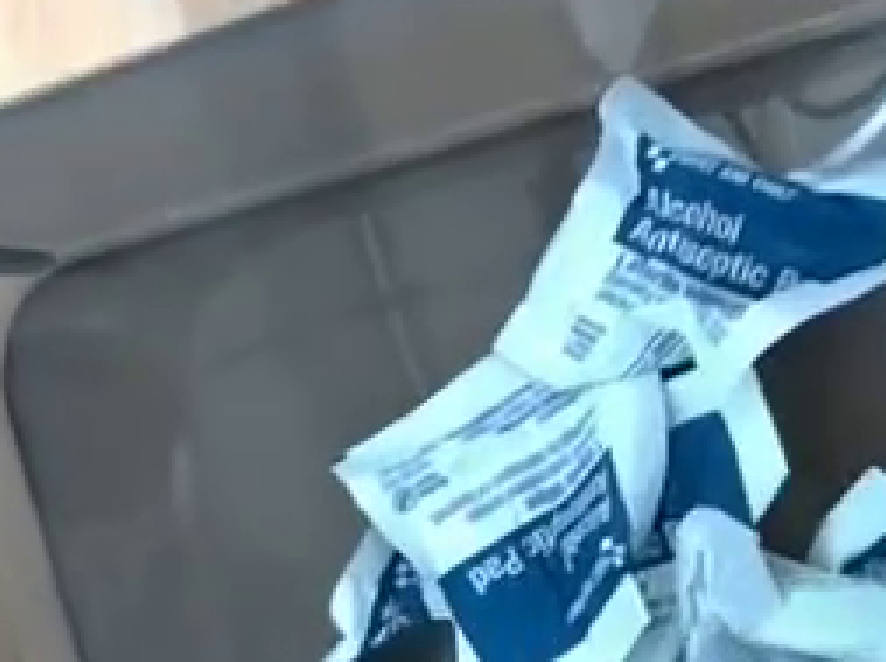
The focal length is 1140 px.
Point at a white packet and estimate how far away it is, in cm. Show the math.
Location: (502, 481)
Opposite edges: (464, 371), (632, 646)
Size in the image = √((632 − 464)² + (646 − 371)²) = 322 px
Physical size ≈ 4.5 cm
Depth = focal length × physical size / size in the image = 1140 × 4.5 / 322 = 15.9 cm
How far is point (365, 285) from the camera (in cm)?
17.3
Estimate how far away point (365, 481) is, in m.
0.16
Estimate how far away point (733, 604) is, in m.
0.14
